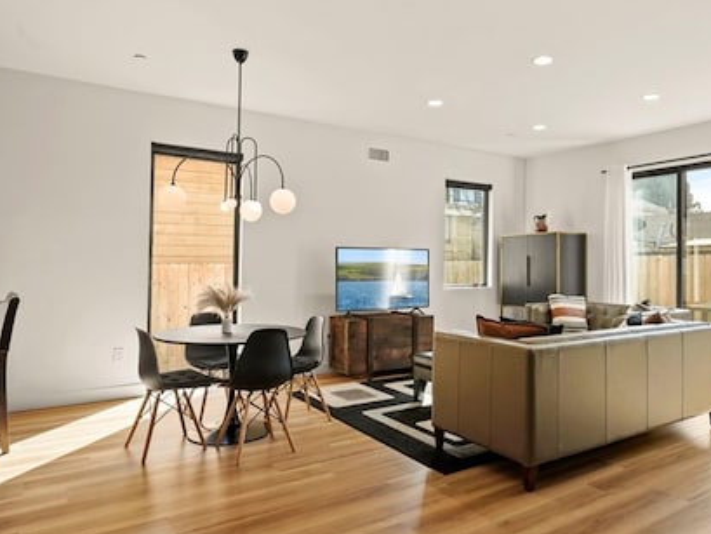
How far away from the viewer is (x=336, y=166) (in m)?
5.93

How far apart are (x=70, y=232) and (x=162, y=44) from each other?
1.85m

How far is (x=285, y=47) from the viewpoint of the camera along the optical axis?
383 centimetres

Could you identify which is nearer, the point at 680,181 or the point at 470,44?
the point at 470,44

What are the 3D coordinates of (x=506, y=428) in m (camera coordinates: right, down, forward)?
(0.83, 0.88, 2.85)

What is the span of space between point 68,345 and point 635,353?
4.37 metres

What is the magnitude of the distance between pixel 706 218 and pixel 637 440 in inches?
119

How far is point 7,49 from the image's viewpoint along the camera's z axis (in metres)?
4.19

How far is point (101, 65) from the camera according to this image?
14.4 feet

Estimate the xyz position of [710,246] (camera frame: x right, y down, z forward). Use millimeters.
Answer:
(3702, -220, 5173)

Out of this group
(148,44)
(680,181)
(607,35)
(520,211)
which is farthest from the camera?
(520,211)

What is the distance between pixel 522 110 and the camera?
503 centimetres

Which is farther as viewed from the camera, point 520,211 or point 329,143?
point 520,211

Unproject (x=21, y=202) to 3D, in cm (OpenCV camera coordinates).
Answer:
(-258, -50, 466)

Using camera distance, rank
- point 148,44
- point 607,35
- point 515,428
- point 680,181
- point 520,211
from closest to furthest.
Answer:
1. point 515,428
2. point 607,35
3. point 148,44
4. point 680,181
5. point 520,211

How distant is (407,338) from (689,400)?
9.37 feet

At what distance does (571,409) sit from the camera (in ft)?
9.33

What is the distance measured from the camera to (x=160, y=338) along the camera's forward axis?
3.56 m

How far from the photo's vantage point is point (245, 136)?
5484 millimetres

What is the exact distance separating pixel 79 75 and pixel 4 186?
1.05m

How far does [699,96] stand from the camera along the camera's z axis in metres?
4.35

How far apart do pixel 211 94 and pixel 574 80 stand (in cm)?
312

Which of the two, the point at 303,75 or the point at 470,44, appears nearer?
the point at 470,44
